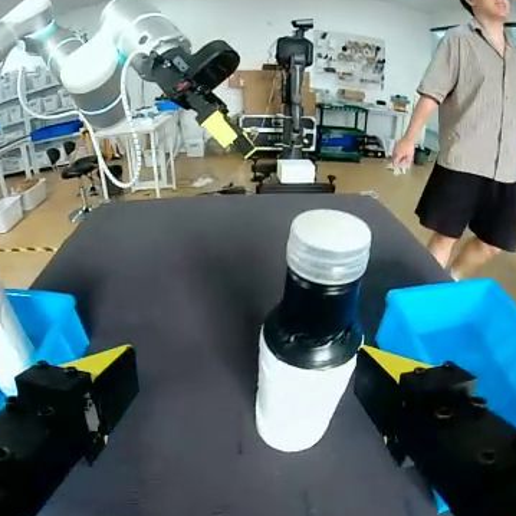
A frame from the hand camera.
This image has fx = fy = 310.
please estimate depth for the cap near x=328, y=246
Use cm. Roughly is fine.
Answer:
13 cm
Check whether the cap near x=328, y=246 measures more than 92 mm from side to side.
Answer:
no
